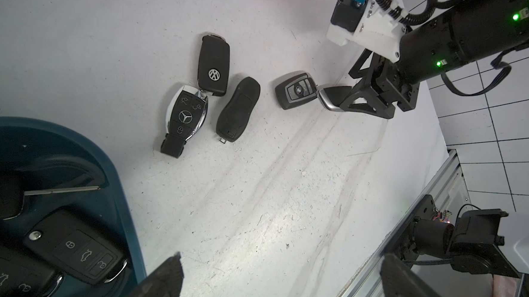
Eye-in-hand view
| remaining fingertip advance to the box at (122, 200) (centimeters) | 4.5 |
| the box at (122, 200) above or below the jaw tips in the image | above |
